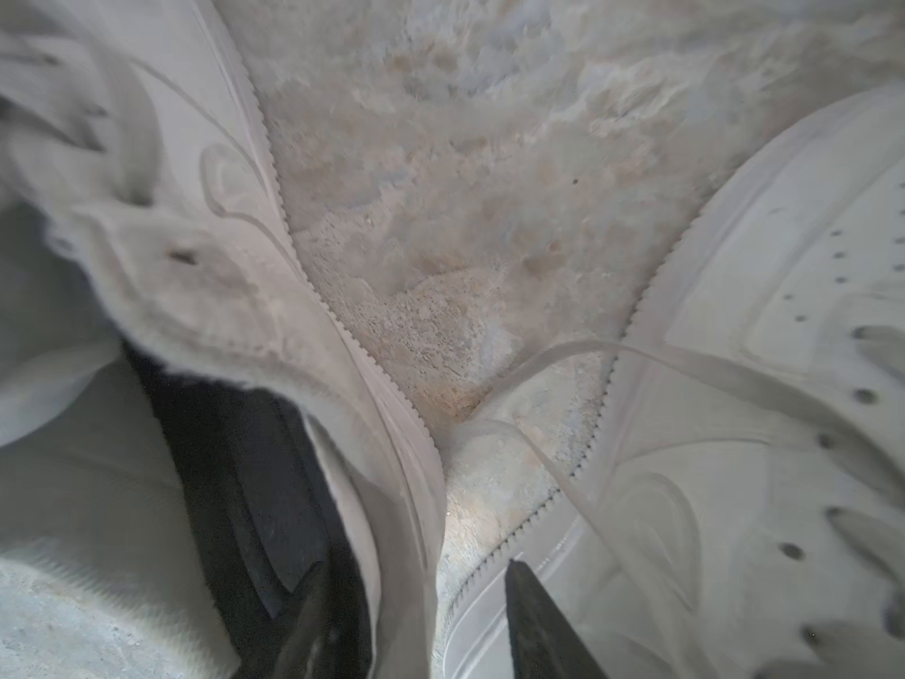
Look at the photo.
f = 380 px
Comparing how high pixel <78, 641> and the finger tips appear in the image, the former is lower.
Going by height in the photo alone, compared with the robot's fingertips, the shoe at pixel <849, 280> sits higher.
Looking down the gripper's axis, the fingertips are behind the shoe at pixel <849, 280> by 3.4 centimeters.
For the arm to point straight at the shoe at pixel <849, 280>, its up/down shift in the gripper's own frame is 6.2 centimeters up.
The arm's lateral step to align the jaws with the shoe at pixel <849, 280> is 10.9 centimeters right.
